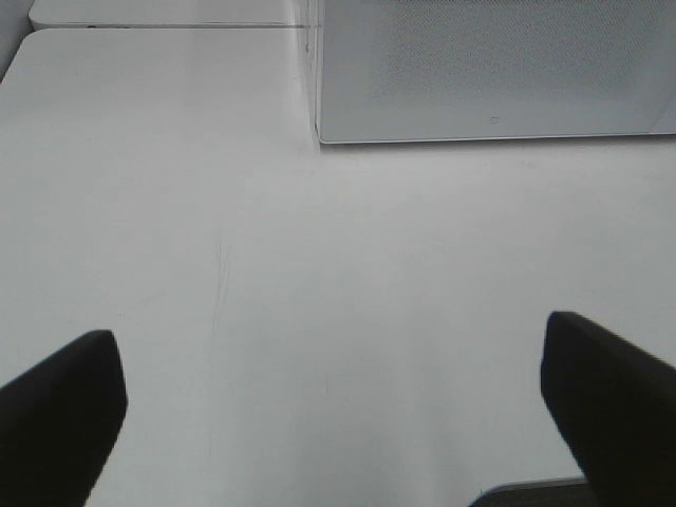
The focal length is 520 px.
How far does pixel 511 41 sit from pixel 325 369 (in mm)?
308

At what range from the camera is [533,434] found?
0.357 meters

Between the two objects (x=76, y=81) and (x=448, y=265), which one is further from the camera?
(x=76, y=81)

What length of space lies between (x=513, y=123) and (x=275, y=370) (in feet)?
1.075

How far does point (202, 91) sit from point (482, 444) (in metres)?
0.453

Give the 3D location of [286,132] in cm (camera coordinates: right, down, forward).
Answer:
(-5.1, -10.2, 54.5)

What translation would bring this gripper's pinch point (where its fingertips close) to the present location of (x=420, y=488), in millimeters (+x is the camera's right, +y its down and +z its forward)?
(54, 132, 212)

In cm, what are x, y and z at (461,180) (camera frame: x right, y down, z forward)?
(12.1, -4.9, 50.6)

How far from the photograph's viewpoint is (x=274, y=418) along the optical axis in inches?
14.08

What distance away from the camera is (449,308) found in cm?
41.6

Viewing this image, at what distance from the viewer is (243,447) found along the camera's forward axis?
13.60 inches

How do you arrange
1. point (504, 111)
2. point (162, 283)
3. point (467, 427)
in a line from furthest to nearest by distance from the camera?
point (504, 111)
point (162, 283)
point (467, 427)

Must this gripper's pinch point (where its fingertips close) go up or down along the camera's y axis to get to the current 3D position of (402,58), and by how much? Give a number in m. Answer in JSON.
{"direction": "up", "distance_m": 0.176}

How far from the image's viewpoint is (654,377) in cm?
8.8

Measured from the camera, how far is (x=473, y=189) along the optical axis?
49.8cm

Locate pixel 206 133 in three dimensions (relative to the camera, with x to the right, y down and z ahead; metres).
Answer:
(-0.134, -0.100, 0.541)

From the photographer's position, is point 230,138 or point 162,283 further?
point 230,138

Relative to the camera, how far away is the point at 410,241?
45.8cm

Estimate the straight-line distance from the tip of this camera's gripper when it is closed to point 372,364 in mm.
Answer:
273

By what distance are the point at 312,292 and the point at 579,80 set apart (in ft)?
1.012

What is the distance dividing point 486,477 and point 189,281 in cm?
26.1

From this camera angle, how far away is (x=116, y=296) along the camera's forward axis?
1.363 feet

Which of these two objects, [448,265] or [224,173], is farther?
[224,173]

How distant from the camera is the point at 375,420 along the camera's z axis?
1.176 feet

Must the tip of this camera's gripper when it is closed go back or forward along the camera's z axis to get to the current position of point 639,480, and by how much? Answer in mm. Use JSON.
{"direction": "back", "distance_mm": 32}

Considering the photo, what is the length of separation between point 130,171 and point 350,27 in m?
0.249

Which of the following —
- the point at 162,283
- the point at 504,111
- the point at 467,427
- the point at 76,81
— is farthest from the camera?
the point at 76,81
